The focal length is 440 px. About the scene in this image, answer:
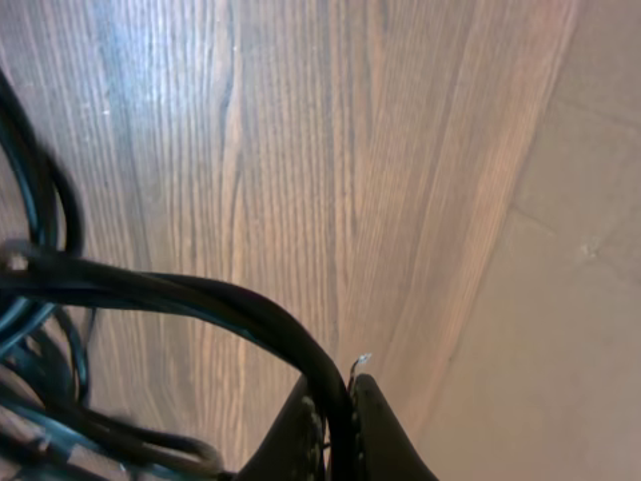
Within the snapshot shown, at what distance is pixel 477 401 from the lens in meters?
0.703

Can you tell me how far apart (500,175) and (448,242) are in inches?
4.01

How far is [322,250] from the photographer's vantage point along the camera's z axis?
16.67 inches

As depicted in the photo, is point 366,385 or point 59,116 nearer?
point 366,385

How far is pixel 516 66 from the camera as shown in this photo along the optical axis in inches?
16.76

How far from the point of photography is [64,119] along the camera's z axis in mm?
256

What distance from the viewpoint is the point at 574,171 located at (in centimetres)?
48.1

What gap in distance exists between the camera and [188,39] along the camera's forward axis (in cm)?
26.5

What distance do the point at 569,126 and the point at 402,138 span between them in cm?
22.3

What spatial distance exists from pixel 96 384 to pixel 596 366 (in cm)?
54.6

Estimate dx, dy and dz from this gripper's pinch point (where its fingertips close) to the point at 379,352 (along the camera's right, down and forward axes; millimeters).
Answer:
(77, 118, 492)

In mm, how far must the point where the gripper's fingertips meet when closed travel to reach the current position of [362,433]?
30

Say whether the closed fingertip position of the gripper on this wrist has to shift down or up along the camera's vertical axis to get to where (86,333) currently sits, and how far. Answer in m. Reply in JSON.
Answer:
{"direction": "down", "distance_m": 0.037}

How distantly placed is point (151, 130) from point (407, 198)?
25.9 centimetres

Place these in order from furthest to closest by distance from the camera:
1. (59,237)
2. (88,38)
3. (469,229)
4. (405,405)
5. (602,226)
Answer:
(405,405) → (469,229) → (602,226) → (59,237) → (88,38)

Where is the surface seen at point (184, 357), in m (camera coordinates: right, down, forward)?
(-0.124, 0.107, 0.405)

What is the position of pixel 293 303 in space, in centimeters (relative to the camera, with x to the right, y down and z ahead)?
(-2.7, 6.4, 44.2)

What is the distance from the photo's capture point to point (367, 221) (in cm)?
43.6

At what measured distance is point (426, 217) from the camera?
0.481 meters

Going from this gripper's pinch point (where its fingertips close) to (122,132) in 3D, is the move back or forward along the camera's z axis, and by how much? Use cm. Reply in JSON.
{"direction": "forward", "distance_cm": 18.0}

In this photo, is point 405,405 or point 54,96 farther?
point 405,405

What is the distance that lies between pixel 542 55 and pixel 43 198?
1.523ft

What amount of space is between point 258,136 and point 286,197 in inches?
2.40

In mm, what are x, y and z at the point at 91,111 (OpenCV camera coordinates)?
(-133, -75, 260)

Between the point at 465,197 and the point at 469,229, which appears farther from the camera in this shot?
the point at 469,229

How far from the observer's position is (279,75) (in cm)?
30.6

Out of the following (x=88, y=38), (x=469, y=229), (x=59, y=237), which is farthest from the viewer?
(x=469, y=229)
